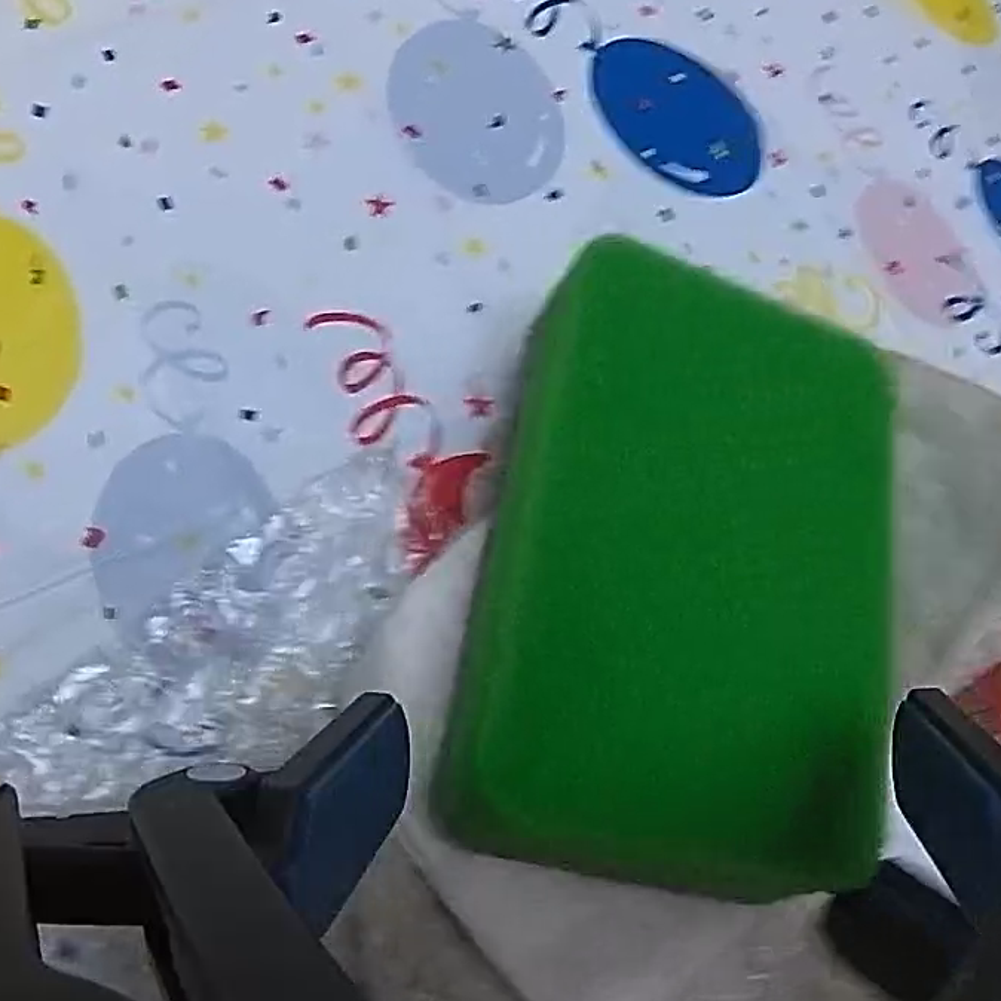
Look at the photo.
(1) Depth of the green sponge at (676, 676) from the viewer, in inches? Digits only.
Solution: 5.6
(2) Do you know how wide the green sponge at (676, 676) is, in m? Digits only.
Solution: 0.058
